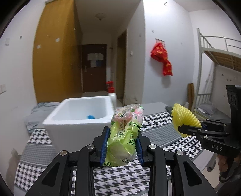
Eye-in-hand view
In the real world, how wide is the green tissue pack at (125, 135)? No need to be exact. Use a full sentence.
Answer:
The real width of the green tissue pack at (125, 135) is roughly 3 cm.
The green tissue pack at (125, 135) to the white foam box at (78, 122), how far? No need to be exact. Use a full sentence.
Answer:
The actual distance between the green tissue pack at (125, 135) and the white foam box at (78, 122) is close to 12 cm.
